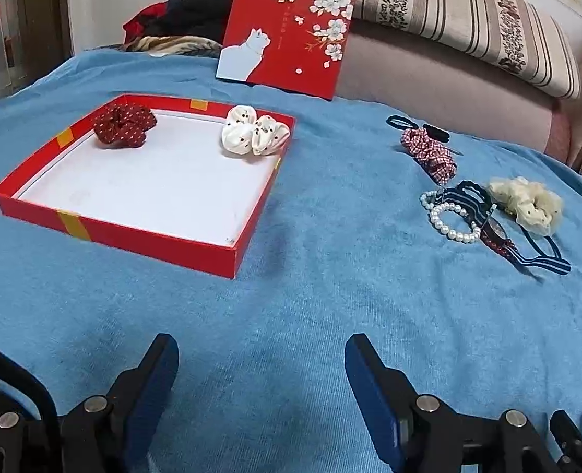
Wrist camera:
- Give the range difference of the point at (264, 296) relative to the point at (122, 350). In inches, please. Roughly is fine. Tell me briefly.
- Looks like 2in.
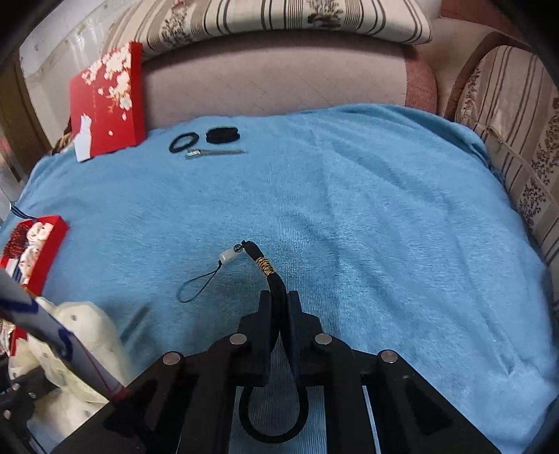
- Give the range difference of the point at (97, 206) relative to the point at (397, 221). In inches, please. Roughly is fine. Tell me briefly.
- Looks like 2in.
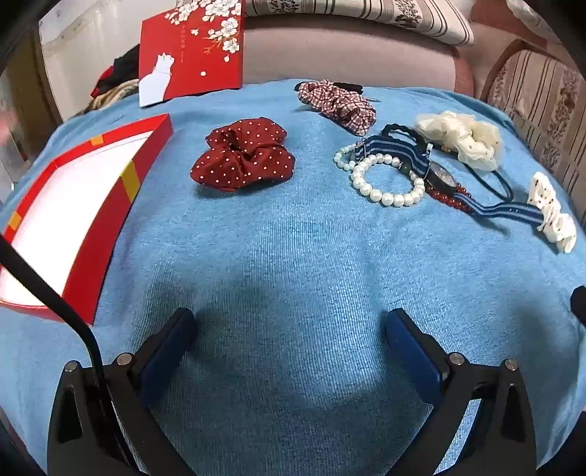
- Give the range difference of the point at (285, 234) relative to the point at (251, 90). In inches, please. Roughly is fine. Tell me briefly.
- Looks like -8in.
